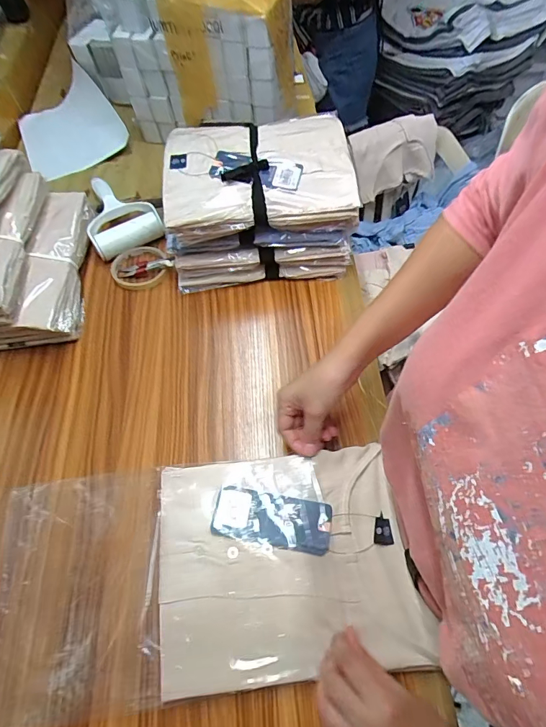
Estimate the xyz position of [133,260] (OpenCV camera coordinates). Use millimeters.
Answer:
(-226, -166, 653)

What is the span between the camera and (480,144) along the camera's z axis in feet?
5.105

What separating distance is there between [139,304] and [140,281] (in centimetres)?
3.9

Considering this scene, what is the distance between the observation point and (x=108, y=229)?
2.102 feet

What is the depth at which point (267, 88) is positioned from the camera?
0.656 metres

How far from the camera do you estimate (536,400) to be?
19.2 centimetres

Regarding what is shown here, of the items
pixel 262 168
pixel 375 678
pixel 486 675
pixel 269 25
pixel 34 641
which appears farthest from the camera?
pixel 269 25

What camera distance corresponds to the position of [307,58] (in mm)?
1112

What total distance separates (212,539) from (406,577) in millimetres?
200

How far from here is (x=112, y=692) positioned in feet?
1.245

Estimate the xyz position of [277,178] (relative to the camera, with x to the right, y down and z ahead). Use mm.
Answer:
(6, -244, 532)

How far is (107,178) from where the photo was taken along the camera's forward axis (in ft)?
2.596

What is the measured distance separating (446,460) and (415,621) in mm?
249

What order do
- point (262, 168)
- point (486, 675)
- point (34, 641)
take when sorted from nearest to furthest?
point (486, 675) < point (34, 641) < point (262, 168)

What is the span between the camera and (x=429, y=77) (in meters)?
1.382

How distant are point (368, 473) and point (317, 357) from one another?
176 mm

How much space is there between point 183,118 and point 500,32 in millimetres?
1290

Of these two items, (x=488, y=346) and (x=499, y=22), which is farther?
(x=499, y=22)

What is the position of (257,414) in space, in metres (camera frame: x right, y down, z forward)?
(-0.020, 0.066, 0.518)

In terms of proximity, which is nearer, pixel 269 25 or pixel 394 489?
pixel 394 489

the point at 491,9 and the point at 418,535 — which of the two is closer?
the point at 418,535

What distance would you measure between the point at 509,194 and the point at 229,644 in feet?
1.476

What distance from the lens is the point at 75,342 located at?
583 millimetres
